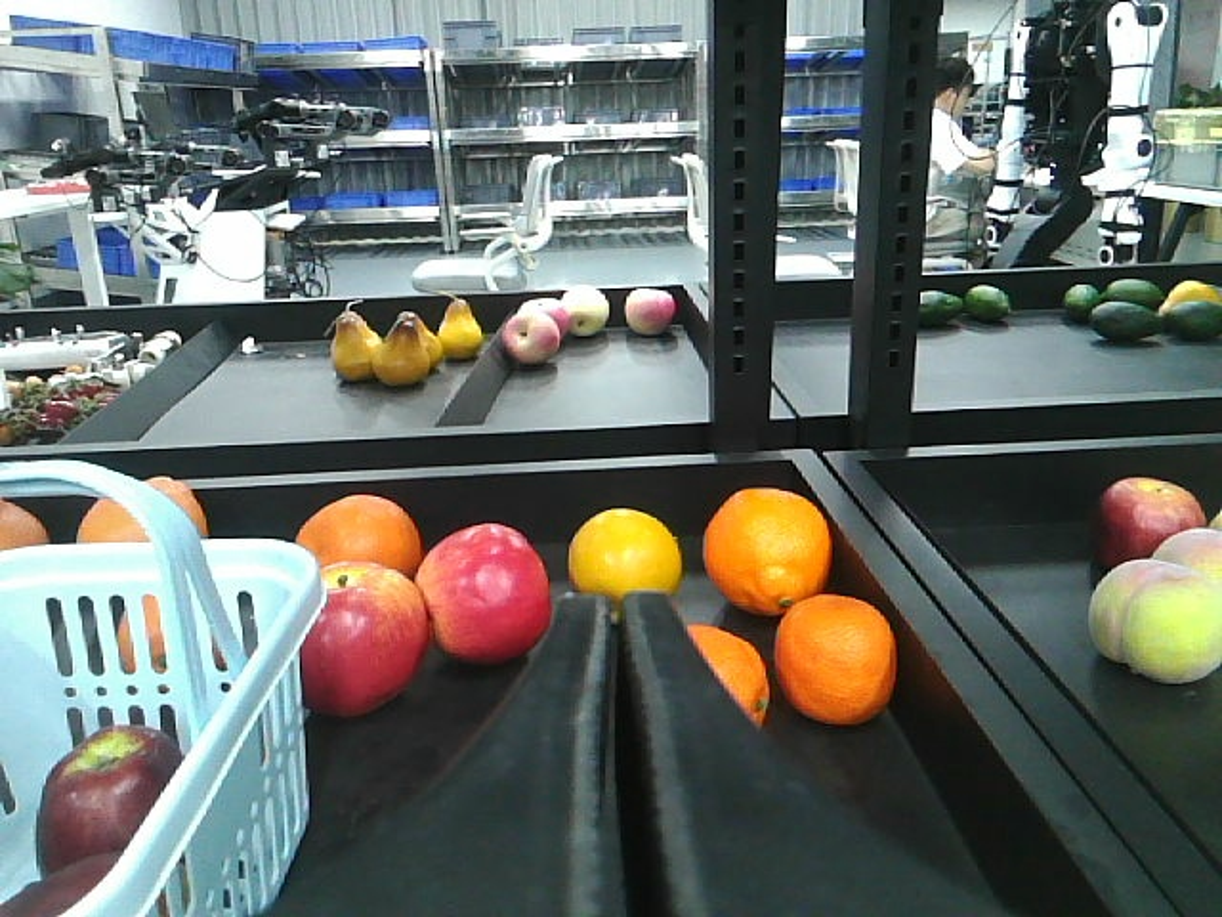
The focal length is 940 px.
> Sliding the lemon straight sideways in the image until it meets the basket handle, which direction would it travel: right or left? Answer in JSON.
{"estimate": "left"}
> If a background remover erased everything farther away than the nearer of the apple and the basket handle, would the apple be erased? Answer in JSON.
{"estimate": "yes"}
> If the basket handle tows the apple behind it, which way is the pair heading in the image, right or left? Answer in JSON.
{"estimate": "left"}
